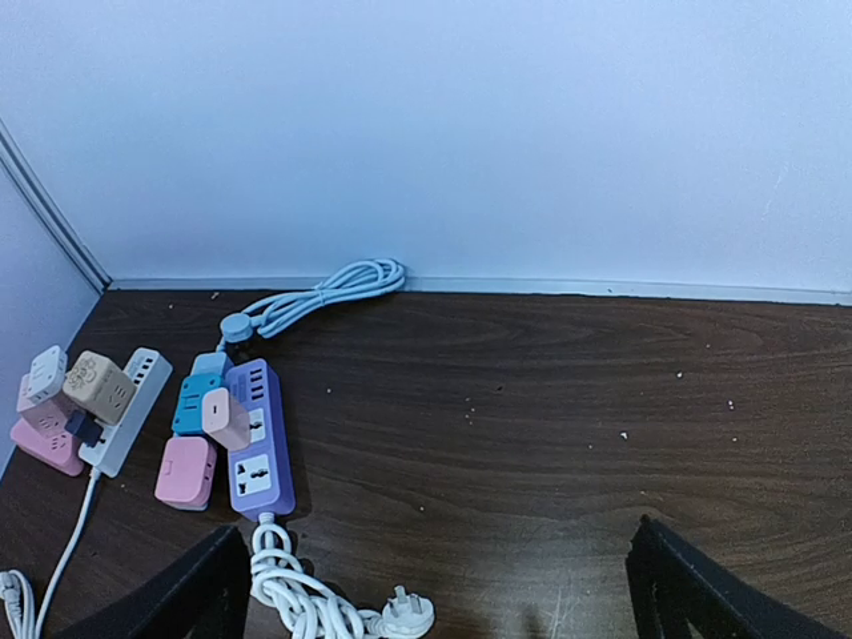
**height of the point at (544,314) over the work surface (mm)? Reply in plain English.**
Its height is 0 millimetres.

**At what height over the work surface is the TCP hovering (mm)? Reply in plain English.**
The drop is 255 millimetres.

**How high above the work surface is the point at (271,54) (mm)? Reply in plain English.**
Its height is 274 millimetres.

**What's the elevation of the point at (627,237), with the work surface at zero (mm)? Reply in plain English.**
Its height is 54 millimetres.

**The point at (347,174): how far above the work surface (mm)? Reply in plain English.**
It's 133 millimetres up.

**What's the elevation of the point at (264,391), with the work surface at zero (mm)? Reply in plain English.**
Its height is 30 millimetres.

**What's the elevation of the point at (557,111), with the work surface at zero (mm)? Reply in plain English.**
It's 191 millimetres up.

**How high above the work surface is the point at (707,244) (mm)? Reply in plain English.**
It's 51 millimetres up.

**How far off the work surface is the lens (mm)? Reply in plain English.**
The camera is at 360 millimetres.

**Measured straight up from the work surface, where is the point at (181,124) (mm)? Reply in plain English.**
It's 226 millimetres up.

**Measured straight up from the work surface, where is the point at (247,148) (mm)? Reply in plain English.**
Its height is 180 millimetres.

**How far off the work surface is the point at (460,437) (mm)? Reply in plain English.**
It's 0 millimetres up.

